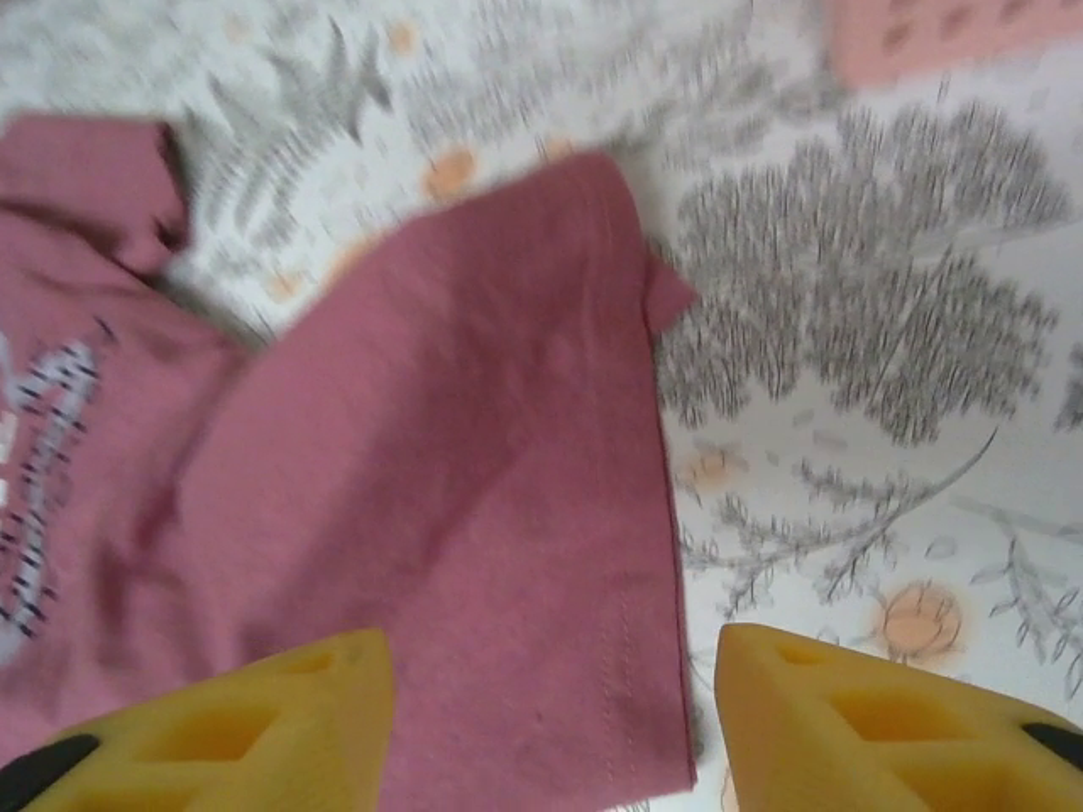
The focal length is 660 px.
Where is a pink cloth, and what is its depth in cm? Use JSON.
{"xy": [498, 576], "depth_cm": 20.6}
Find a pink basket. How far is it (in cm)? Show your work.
Location: (885, 41)
Endpoints: (831, 43), (1041, 43)
Size in pixels = 1041 - 831 = 210 px
Actual size: about 6.1 cm
Distance = focal length * actual size / size in pixels = 660 * 6.1 / 210 = 19.2 cm
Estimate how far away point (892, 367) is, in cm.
18.7
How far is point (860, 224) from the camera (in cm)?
20.1
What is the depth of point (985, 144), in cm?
19.4
